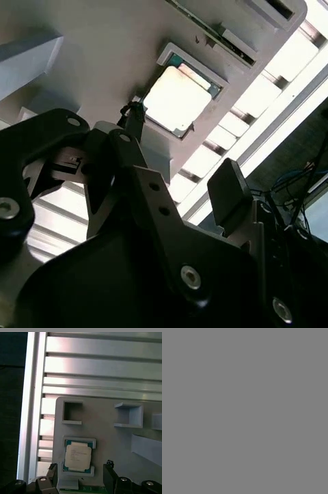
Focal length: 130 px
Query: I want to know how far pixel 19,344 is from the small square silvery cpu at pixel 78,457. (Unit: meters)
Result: Taking depth into account, pixel 19,344 and the small square silvery cpu at pixel 78,457 are 1.210 meters apart.
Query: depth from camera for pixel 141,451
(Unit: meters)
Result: The distance between the lens and pixel 141,451 is 0.215 meters.
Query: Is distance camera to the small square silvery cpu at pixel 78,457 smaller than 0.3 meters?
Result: yes
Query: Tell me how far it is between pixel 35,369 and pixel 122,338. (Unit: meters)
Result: As the crow flies, pixel 35,369 to pixel 122,338 is 0.177 meters.
